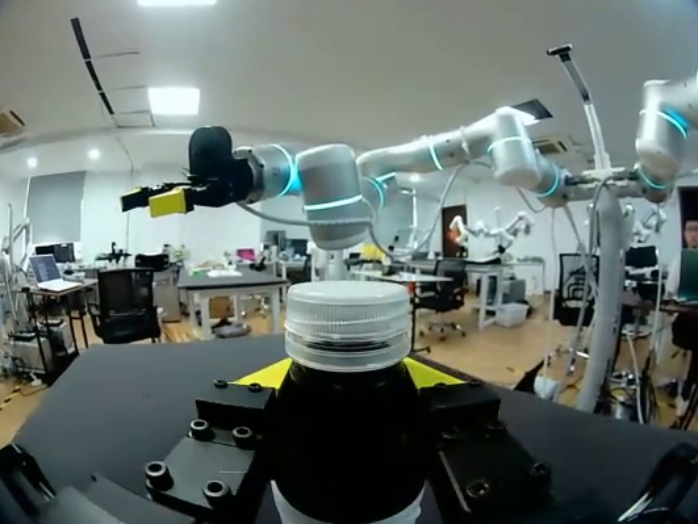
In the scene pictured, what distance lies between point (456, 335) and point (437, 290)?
0.626 metres

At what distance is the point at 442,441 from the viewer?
0.066 metres

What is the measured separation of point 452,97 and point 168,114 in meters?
2.826

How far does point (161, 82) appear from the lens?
1538mm

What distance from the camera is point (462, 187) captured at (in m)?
5.142

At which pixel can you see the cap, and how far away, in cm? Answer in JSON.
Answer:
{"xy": [349, 322], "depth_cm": 8.5}

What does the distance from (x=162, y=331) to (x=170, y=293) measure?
0.455 meters

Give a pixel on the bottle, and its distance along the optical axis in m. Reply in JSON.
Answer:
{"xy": [346, 452], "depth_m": 0.078}

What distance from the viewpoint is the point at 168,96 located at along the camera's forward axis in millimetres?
1720

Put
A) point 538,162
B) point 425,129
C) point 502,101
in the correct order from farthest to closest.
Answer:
point 425,129 > point 502,101 > point 538,162

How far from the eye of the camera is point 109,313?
130.3cm

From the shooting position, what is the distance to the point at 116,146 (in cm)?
225.8

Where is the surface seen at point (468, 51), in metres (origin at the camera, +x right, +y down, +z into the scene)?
(0.912, -1.568, 1.506)

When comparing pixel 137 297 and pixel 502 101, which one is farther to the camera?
pixel 502 101

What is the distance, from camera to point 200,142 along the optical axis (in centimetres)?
30.0

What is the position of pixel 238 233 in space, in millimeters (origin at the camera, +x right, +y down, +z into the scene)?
(-1614, -417, 3846)

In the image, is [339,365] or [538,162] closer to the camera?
[339,365]

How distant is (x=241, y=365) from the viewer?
1.527 feet

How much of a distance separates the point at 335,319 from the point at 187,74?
2465 mm
